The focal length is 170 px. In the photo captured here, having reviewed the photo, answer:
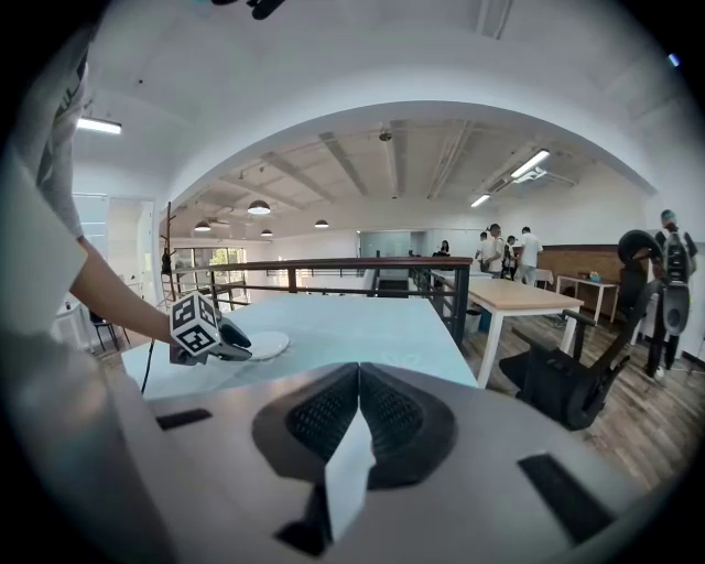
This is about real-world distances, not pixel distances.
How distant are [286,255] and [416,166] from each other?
5.637 metres

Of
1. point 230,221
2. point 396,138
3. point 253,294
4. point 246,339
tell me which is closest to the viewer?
point 246,339

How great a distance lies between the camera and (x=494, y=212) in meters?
4.926

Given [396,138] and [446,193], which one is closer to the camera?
[396,138]

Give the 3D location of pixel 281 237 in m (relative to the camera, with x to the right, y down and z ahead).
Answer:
(-3.315, -1.764, 6.513)

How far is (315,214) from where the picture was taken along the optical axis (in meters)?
6.266

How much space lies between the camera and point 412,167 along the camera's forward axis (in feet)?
13.610

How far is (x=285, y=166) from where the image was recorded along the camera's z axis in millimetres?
3778

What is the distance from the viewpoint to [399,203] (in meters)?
5.748

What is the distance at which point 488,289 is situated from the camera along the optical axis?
1201 mm

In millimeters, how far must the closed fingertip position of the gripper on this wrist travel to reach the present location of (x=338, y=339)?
429

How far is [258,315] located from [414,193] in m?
6.423

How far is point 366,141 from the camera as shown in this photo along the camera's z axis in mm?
3214

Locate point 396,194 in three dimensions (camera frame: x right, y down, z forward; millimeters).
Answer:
(1282, -3080, 5608)

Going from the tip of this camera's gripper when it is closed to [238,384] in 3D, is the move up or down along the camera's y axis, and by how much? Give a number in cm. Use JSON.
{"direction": "down", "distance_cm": 17.6}

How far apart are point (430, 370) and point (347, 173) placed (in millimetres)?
5325

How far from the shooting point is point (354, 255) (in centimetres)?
598.2

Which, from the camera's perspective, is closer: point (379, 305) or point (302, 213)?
point (379, 305)

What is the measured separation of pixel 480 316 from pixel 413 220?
460.1 cm

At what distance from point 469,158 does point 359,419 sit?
4991 millimetres

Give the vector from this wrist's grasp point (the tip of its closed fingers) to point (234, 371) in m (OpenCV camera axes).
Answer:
(-0.298, 0.170, 0.210)

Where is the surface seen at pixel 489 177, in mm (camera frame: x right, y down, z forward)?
(3635, -2865, 3584)

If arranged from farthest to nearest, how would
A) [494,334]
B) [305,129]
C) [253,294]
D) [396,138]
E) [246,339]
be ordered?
[253,294] > [396,138] > [305,129] > [494,334] > [246,339]

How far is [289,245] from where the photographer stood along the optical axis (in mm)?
6450

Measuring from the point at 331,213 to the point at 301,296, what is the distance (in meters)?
5.880

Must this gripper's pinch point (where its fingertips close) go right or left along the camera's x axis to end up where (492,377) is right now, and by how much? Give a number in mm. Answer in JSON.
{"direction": "right", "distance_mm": 1259}

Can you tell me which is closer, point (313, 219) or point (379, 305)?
point (379, 305)
